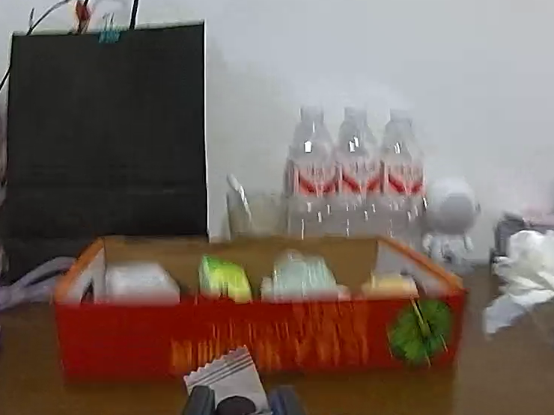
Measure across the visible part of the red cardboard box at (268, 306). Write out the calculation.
Real size ≈ 31.9 cm
Edges: (55, 309), (463, 304)
Apparent size = sqrt((463 - 55)^2 + (309 - 304)^2) = 408 px
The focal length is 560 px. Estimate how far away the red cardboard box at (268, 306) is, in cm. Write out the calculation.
Distance = focal length * real size / apparent size = 560 * 31.9 / 408 = 43.8 cm
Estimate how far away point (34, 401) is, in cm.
39.0
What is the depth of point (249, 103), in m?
0.752
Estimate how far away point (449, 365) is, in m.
0.442
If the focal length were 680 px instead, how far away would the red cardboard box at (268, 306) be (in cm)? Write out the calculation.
Distance = focal length * real size / apparent size = 680 * 31.9 / 408 = 53.2 cm
